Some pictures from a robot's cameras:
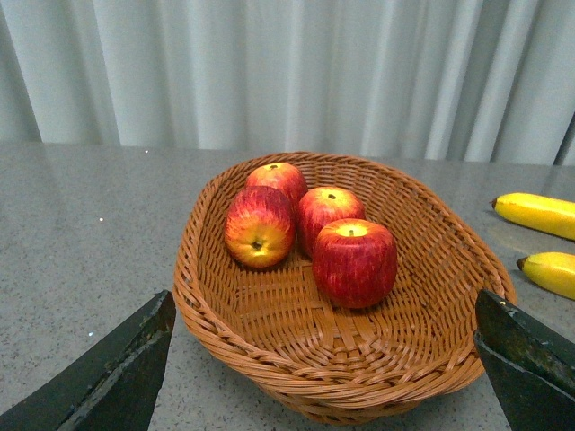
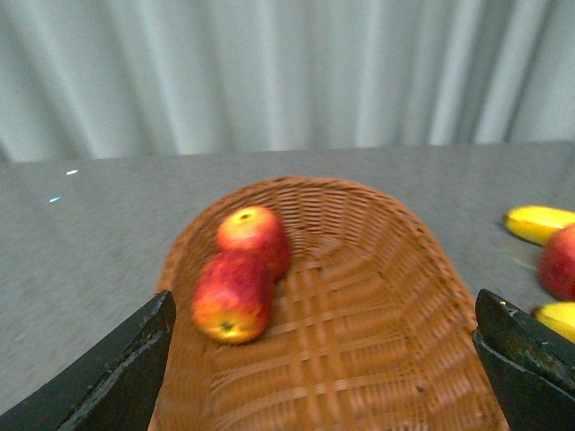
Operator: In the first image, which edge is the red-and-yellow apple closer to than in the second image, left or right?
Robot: right
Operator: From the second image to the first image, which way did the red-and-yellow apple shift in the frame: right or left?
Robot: right
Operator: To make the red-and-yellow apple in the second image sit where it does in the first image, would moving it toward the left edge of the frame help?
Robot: no
